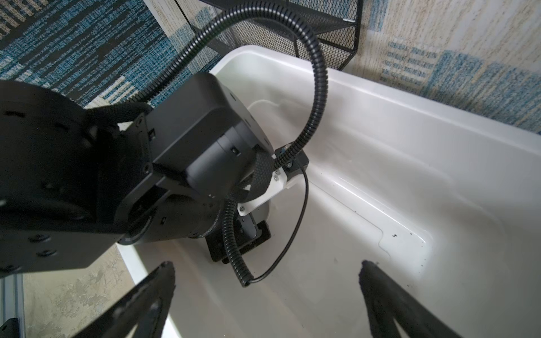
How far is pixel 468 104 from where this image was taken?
10.24 inches

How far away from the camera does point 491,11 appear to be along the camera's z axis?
7.62 inches

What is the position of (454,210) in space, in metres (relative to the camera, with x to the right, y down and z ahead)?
(0.179, 0.039, 0.182)

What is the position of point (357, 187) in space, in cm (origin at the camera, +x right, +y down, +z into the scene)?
(13.3, 2.9, 28.1)

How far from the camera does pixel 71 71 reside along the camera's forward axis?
399 mm

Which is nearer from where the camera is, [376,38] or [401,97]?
[401,97]

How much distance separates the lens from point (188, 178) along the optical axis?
117 millimetres

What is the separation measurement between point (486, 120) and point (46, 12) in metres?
0.63

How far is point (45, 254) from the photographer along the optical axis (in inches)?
3.30

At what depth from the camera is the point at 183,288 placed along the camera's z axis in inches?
6.25

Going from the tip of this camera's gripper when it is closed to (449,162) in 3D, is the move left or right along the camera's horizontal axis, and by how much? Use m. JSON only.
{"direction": "right", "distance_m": 0.149}

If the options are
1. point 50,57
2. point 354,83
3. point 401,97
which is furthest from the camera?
point 50,57

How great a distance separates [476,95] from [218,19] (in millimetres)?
329

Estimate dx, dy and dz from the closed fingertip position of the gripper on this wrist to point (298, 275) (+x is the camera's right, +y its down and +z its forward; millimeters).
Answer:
(44, 91, 170)

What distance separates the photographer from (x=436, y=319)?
61 millimetres

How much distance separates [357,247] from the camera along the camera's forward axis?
0.26 metres

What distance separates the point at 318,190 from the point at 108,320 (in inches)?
10.99

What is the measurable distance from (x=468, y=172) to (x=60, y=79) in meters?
0.66

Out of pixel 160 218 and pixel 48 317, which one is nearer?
pixel 160 218

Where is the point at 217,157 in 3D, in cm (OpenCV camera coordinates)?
(-3.0, -0.5, 11.5)

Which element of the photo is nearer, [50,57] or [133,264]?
[133,264]

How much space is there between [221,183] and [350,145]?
167 millimetres

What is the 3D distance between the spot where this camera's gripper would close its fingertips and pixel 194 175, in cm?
6.6

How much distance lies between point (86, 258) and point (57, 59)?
0.49 metres

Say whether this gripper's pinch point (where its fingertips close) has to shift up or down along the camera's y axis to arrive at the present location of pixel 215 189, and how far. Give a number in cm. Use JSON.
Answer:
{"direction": "up", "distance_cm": 3.6}

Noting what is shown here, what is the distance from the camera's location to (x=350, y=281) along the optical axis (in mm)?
246

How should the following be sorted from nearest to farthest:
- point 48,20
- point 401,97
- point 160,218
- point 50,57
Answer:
1. point 160,218
2. point 401,97
3. point 48,20
4. point 50,57
